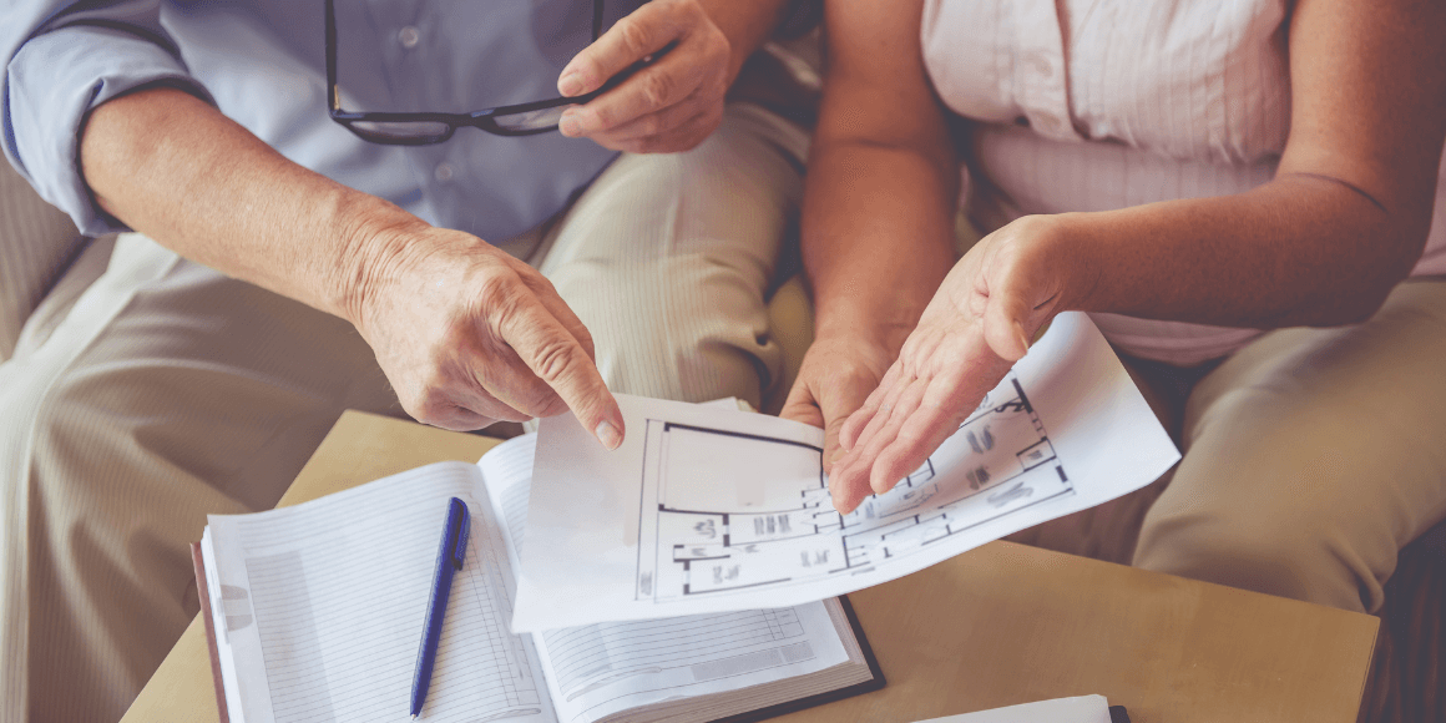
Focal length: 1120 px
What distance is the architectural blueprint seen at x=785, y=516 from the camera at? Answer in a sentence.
From where the picture was taken, the architectural blueprint seen at x=785, y=516 is about 0.471 meters away.
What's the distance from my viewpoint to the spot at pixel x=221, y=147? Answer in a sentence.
The camera depth at the spot at pixel x=221, y=147 is 0.577 meters.
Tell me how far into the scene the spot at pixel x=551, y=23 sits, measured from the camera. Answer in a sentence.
From the viewpoint of this photo, the spot at pixel x=551, y=23 is 0.693 meters away.
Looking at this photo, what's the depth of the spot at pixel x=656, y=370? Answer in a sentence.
Along the camera's viewing axis, the spot at pixel x=656, y=370 is 0.645 meters out.
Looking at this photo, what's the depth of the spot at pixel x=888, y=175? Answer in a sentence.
The camera sees the spot at pixel x=888, y=175 at a depth of 0.700 meters.
